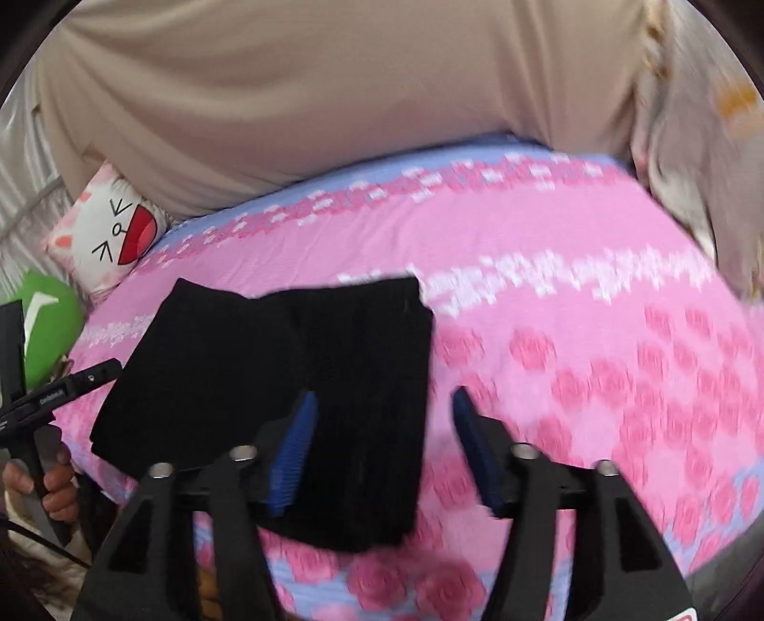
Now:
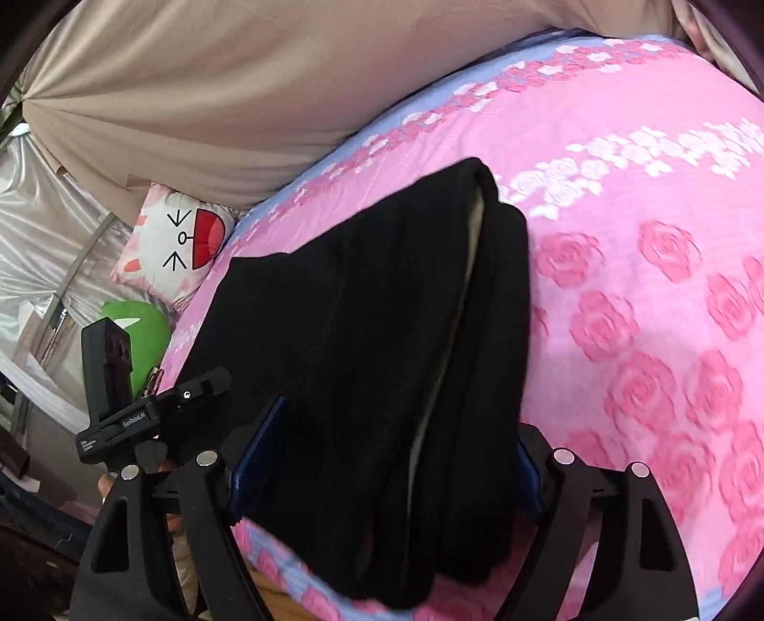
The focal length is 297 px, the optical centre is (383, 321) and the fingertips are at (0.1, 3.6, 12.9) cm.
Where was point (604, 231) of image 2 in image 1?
[488, 331]
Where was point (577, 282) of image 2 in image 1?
[461, 364]
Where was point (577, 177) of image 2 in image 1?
[480, 287]
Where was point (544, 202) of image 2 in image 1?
[450, 302]
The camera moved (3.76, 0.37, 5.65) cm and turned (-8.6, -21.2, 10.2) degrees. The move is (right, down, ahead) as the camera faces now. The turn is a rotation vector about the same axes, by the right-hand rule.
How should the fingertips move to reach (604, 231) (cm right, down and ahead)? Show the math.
Match in image 1: (488, 331)
Lens distortion: too large to triangulate
Depth by eye ≈ 11.6 cm
Right of the camera ≈ 11.4 cm
Down from the camera ≈ -4.7 cm
Offset = (right, down, depth) − fingertips = (11.4, -4.7, 11.6) − (0.1, 3.6, 12.9) = (11.3, -8.3, -1.3) cm
Would closing now pinch that exact spot? no
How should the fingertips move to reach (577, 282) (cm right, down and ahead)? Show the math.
Match in image 1: (461, 364)
Lens distortion: too large to triangulate
Depth by eye ≈ 11.6 cm
Right of the camera ≈ 9.0 cm
Down from the camera ≈ -1.9 cm
Offset = (right, down, depth) − fingertips = (9.0, -1.9, 11.6) − (0.1, 3.6, 12.9) = (8.9, -5.5, -1.3) cm
Would closing now pinch that exact spot? no
